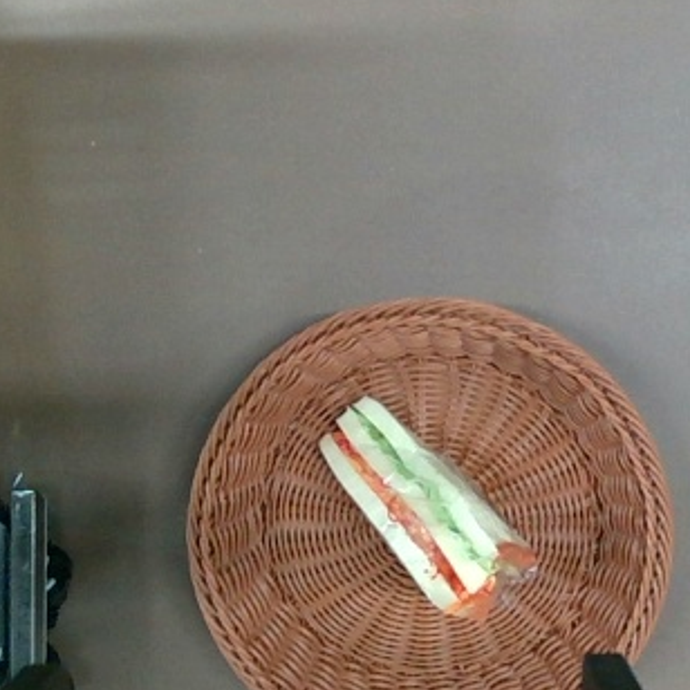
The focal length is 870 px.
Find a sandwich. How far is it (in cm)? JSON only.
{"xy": [422, 507], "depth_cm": 47.7}
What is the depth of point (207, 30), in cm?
54.4
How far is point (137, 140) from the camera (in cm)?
55.3
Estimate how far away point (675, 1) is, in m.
0.538
